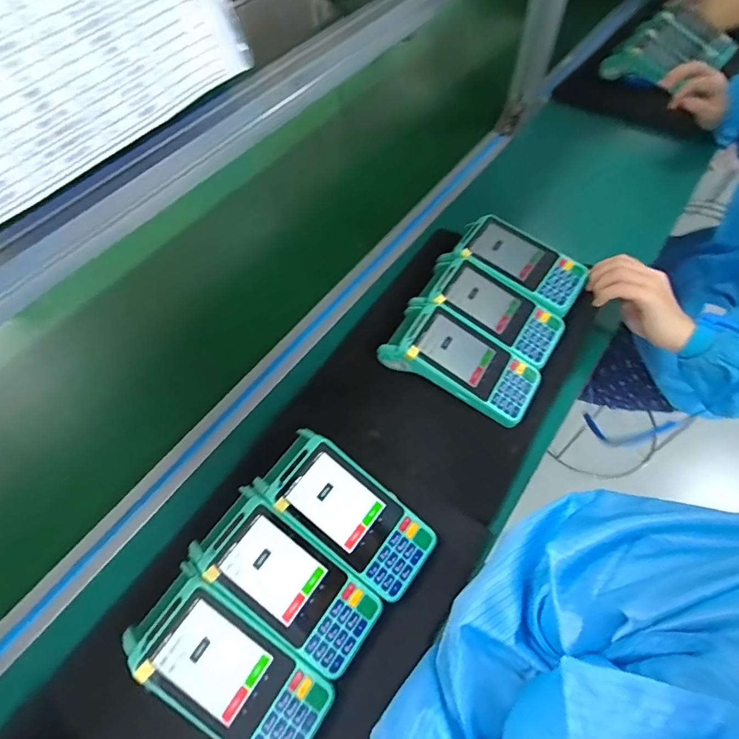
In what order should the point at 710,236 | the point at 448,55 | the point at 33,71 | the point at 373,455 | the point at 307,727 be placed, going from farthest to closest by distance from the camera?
the point at 448,55 > the point at 710,236 > the point at 373,455 > the point at 307,727 > the point at 33,71

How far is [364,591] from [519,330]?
319 millimetres

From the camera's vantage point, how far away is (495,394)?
18.09 inches

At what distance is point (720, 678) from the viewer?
18.0 cm

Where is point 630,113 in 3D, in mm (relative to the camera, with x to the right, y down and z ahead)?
(429, -421, 717)

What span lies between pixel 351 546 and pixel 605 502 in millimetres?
208

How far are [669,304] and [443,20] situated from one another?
1017 mm

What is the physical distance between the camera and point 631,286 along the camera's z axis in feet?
1.50

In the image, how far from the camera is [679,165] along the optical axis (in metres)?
0.62

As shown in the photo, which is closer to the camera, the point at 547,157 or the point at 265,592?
the point at 265,592

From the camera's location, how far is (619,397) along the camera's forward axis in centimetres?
79.3

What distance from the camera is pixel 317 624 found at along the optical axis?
360 millimetres

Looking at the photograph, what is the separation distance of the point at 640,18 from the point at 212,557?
4.716 ft

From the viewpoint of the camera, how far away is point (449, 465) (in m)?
0.46

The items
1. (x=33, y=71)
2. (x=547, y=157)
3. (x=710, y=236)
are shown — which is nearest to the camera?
(x=33, y=71)

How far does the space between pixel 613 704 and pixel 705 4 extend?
1.08 metres

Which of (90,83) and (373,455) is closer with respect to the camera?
(90,83)

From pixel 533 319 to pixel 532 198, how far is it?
0.47 metres

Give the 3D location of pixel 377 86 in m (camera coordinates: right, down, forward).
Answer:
(0.017, -0.590, 0.909)

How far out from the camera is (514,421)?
0.46 metres

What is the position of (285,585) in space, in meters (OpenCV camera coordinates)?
(-0.071, 0.182, 0.367)

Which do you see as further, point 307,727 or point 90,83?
point 307,727

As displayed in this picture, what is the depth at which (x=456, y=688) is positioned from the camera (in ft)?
1.03
